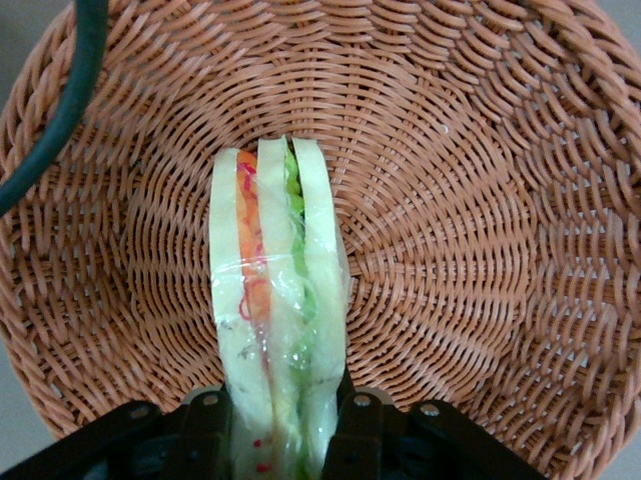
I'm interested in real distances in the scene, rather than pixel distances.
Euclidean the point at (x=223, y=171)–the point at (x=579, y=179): 14.8 cm
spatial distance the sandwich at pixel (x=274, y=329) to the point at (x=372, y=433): 4.6 cm
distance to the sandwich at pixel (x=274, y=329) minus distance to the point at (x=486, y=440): 2.2 cm
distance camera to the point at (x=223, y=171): 15.5 cm
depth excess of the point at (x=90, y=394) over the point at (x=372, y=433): 10.0 cm
